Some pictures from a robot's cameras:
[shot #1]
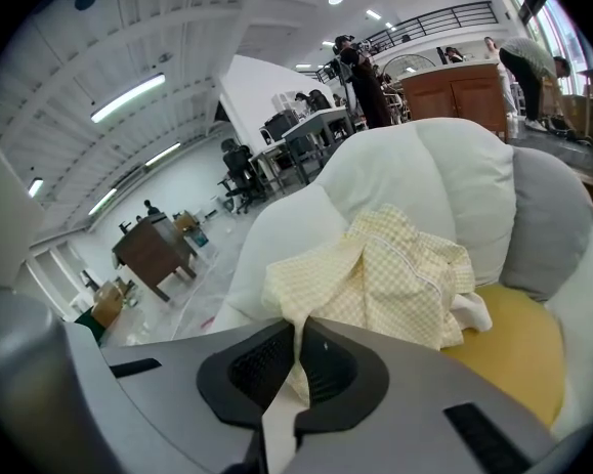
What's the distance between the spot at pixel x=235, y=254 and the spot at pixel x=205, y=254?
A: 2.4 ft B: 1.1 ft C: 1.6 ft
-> A
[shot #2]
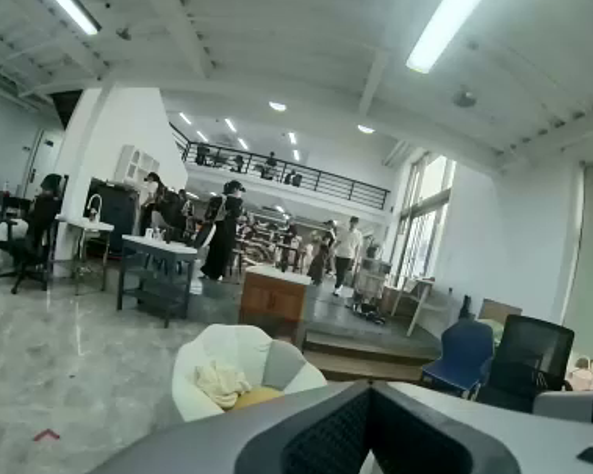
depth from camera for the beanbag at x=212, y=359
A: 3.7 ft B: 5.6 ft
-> A
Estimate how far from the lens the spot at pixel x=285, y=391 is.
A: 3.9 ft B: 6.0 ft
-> A
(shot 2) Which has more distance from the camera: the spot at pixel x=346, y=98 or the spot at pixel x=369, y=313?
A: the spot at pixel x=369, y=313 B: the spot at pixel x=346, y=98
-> A
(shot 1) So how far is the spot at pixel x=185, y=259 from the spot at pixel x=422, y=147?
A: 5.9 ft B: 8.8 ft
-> A
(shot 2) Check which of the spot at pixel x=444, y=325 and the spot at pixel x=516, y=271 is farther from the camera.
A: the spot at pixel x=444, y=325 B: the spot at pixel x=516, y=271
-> A
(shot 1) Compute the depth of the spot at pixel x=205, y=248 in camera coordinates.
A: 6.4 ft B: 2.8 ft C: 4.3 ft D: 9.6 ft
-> A
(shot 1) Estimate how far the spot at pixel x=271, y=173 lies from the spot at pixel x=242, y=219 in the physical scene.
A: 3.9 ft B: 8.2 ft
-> A
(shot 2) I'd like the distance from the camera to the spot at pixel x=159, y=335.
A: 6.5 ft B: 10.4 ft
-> A
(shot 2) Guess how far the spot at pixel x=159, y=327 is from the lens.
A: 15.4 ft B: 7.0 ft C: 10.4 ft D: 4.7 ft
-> B
